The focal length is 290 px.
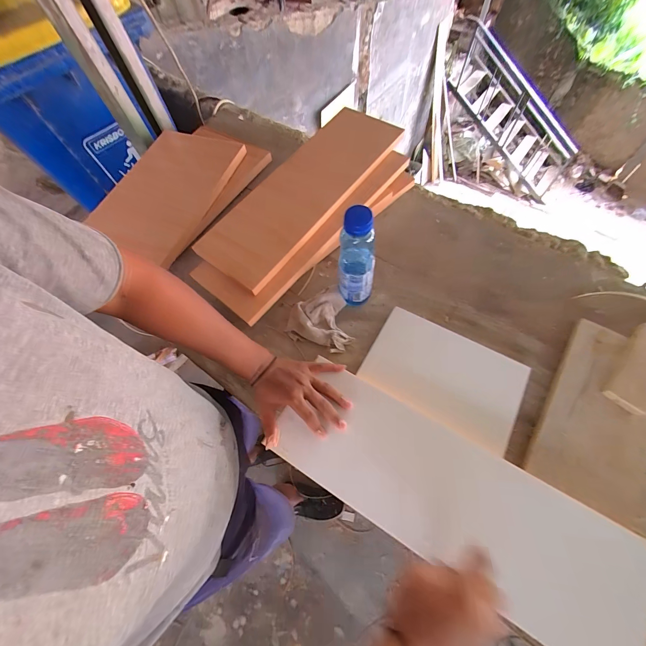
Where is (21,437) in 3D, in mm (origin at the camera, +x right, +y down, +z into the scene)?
(-172, 65, 165)

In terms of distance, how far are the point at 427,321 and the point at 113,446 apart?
0.475 m

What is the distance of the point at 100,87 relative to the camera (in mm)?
671

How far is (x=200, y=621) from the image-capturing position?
38.16 inches

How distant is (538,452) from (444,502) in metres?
0.158

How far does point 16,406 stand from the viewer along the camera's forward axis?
16.5 cm

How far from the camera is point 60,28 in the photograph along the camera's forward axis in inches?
23.21

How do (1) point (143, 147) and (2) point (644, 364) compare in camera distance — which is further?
(1) point (143, 147)

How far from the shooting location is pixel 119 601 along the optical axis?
19.9cm

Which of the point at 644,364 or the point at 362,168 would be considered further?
the point at 362,168

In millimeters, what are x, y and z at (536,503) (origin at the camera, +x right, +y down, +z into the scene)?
(280, 237, 379)

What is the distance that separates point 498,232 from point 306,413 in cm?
55.2

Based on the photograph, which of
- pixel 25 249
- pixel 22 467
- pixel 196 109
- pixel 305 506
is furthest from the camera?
pixel 196 109

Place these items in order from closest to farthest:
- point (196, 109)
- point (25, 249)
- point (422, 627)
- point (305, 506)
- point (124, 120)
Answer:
point (25, 249) < point (422, 627) < point (124, 120) < point (305, 506) < point (196, 109)

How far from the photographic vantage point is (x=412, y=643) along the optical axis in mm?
261

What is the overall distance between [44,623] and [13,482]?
0.239ft

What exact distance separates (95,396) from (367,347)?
15.77 inches

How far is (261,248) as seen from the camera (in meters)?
0.535

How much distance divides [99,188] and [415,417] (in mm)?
1306

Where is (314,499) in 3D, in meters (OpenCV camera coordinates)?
(-0.033, 0.653, 1.063)

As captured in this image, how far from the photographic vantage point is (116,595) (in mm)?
197

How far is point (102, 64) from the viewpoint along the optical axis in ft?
2.093

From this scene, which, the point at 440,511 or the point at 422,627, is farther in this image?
the point at 440,511
